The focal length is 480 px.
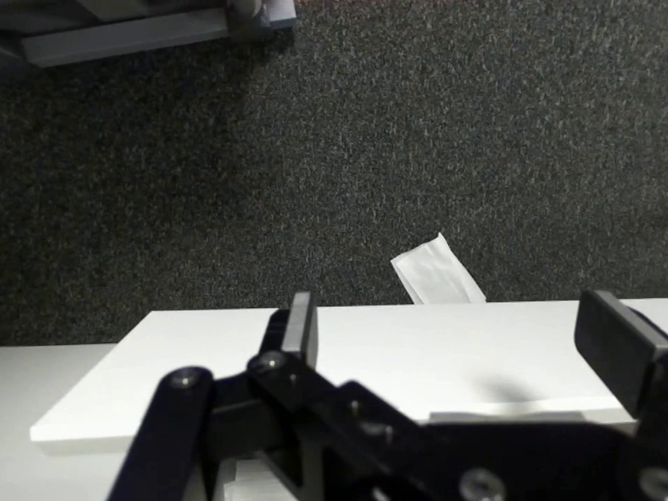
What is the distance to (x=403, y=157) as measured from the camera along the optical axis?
1.027 meters

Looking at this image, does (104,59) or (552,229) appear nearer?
(104,59)

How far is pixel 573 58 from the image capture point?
40.32 inches

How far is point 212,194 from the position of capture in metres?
1.005

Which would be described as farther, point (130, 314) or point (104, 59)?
point (130, 314)

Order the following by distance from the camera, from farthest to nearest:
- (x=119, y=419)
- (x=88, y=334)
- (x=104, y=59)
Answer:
(x=88, y=334) > (x=104, y=59) > (x=119, y=419)

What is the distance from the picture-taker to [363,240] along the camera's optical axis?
1.047m

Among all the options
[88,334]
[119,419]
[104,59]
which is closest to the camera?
[119,419]

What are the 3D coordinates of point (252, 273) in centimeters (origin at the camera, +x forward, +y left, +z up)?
(103.8, 17.6, -5.0)

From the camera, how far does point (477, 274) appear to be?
1.082m

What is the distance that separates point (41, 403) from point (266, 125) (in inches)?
24.71

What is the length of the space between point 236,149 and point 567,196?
0.744 metres

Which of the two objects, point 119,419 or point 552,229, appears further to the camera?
point 552,229

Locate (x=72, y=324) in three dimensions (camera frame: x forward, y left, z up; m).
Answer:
(1.023, 0.549, -0.156)

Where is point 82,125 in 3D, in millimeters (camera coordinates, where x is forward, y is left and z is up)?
(964, 498, 248)

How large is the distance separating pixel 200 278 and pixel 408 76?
0.617m

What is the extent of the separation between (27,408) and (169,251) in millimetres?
423

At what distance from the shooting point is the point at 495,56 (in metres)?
1.010

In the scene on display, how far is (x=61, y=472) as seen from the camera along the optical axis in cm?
50.9

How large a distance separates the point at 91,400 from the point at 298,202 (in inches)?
32.47

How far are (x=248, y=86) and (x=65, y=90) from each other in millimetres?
354

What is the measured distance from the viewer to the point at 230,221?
1.017 metres

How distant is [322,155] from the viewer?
101.2cm
